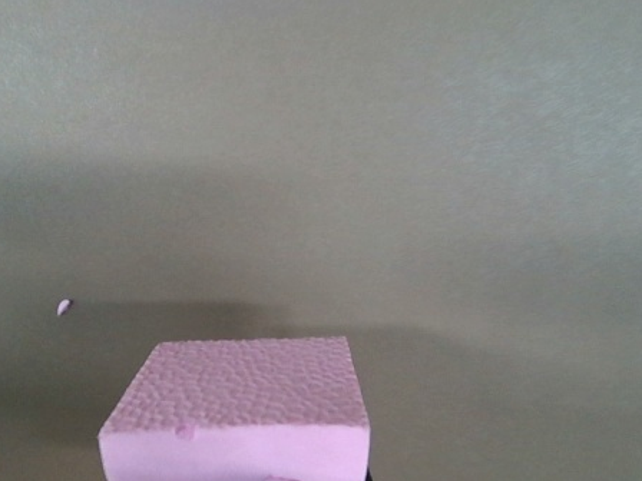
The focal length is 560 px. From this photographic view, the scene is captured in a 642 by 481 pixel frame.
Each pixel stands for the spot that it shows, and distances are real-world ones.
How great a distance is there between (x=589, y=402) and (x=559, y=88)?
0.129 meters

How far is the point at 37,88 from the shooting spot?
0.220m

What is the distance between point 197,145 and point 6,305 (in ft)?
0.366

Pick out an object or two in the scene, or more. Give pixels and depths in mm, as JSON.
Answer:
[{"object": "light pink block", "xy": [237, 420], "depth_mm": 117}]

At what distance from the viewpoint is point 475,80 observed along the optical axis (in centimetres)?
21.8

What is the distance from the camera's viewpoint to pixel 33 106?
0.221 meters

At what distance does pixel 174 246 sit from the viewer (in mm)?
229

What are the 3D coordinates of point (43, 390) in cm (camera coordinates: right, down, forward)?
(-12.6, 6.8, 23.9)

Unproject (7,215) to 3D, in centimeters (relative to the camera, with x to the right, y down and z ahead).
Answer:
(-13.4, -1.1, 22.8)

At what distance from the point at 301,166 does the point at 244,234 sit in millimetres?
36

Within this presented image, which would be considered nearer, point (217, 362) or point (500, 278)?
point (217, 362)

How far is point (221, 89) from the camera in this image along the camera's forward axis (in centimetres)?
21.9

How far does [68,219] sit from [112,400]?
8.2 cm

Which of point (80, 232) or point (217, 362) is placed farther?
point (80, 232)

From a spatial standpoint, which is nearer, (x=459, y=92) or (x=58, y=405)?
(x=459, y=92)

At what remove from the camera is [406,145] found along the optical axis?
0.222m

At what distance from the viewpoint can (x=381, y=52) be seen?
21.7 cm

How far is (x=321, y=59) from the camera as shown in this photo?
217 millimetres
